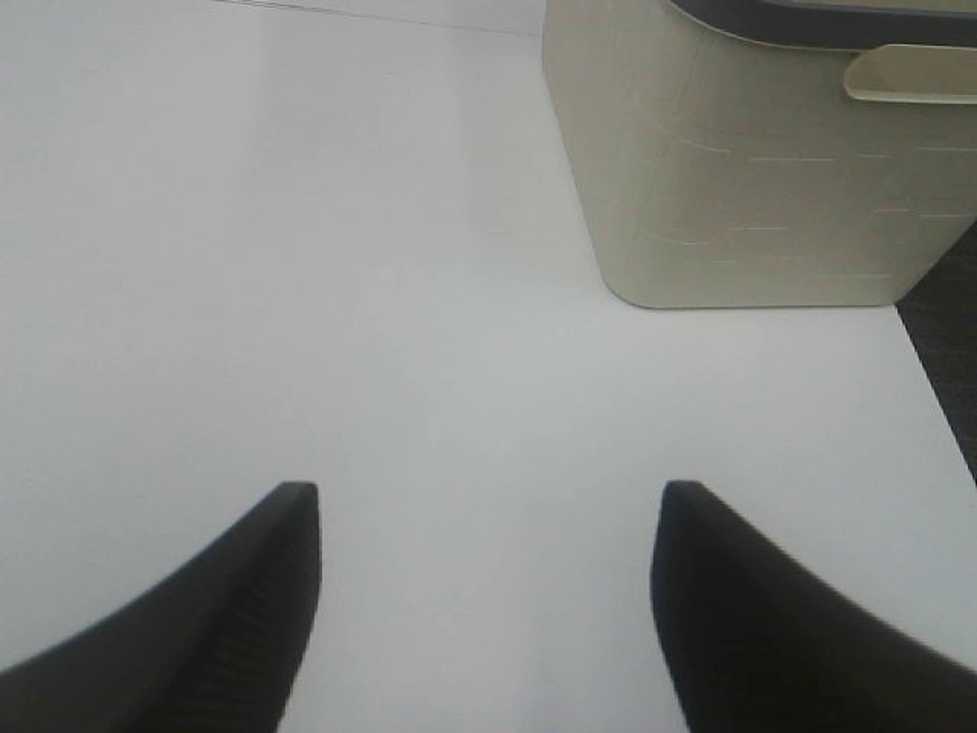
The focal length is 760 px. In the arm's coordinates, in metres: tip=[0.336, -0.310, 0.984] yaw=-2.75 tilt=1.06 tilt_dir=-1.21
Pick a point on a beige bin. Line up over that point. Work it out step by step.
Beige bin: at (750, 168)
Where the gripper would land: below the image
Error right in the image ≈ 0.145 m
Error up in the image ≈ 0.260 m
Image right, in the arm's axes = (cos(yaw), sin(yaw)) = (cos(-2.75), sin(-2.75)) = (-0.924, -0.382)
Image up, in the arm's axes = (-sin(yaw), cos(yaw)) = (0.382, -0.924)
Move = error right × image right + error up × image up = 0.145 × (-0.924, -0.382) + 0.260 × (0.382, -0.924) = (-0.035, -0.296) m
Goal = tip + move = (0.336, -0.310) + (-0.035, -0.296) = (0.301, -0.606) m
Length of the move = √((-0.035)² + (-0.296)²) = 0.298 m
Lined up before the move (within 0.02 m)? 0.298 ≥ 0.02, so no
